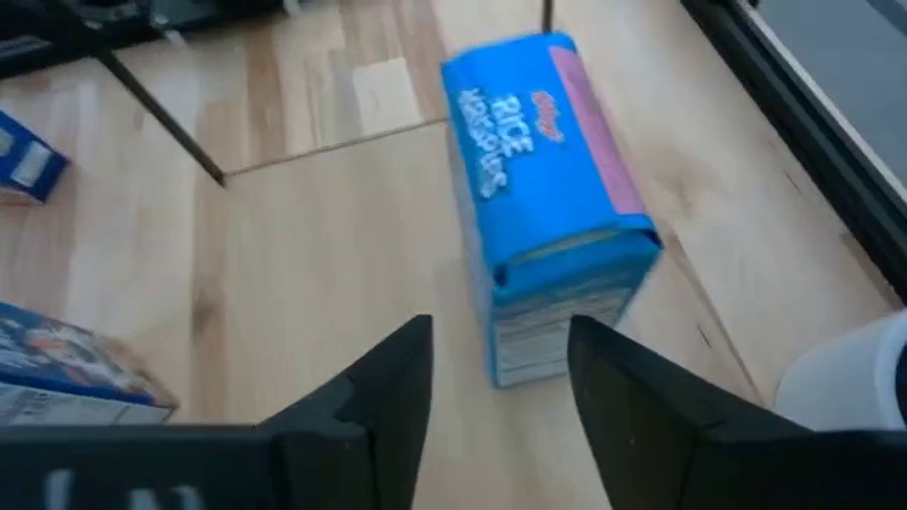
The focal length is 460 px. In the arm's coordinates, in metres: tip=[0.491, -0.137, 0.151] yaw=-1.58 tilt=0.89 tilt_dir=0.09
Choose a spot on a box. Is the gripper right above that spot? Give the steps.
Box: at (546, 269)
Spot straight below the gripper: (508, 426)
Gap right in the image: about 0.011 m
Gap up in the image: about 0.011 m
Image right, in the arm's axes = (cos(yaw), sin(yaw)) = (cos(-1.58), sin(-1.58)) = (-0.009, -1.000)
Image up, in the arm's axes = (-sin(yaw), cos(yaw)) = (1.000, -0.009)
Move = gap right * image right + gap up * image up = 0.011 * (-0.009, -1.000) + 0.011 * (1.000, -0.009) = (0.011, -0.011) m
New position = tip + move = (0.491, -0.137) + (0.011, -0.011) = (0.502, -0.148) m
Distance to move = sqrt(0.011^2 + (-0.011)^2) = 0.016 m
Lined up (within 0.02 m)? 0.016 < 0.02, so yes
